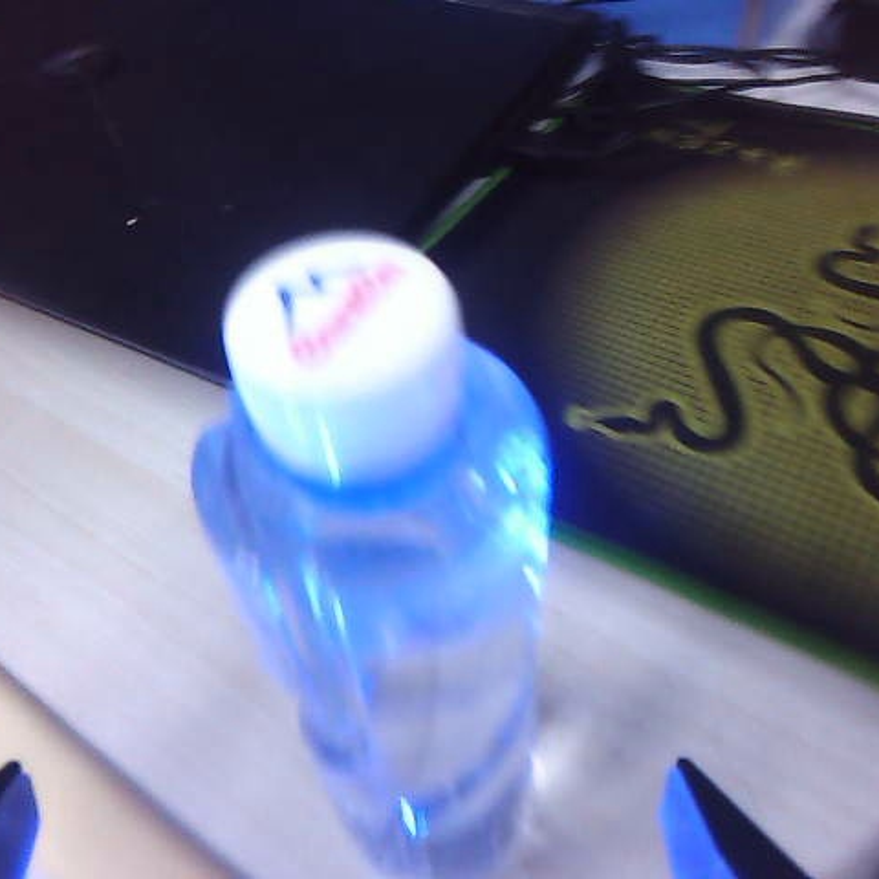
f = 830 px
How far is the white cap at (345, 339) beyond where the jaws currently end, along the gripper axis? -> 34 mm
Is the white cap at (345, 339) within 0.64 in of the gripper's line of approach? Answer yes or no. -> no
